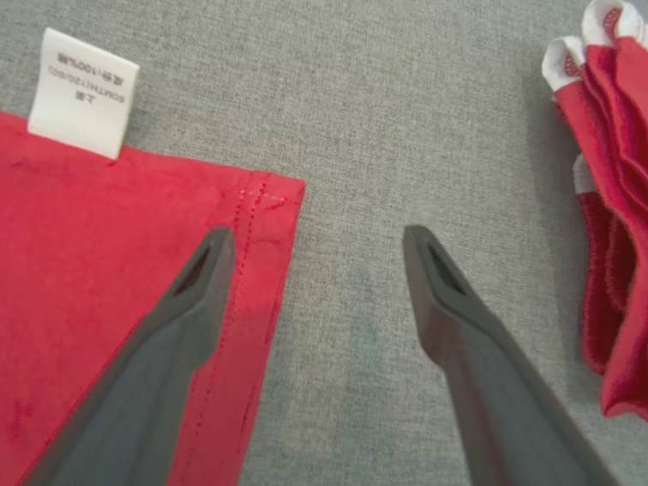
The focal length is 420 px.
the white label physical width	1 inch.
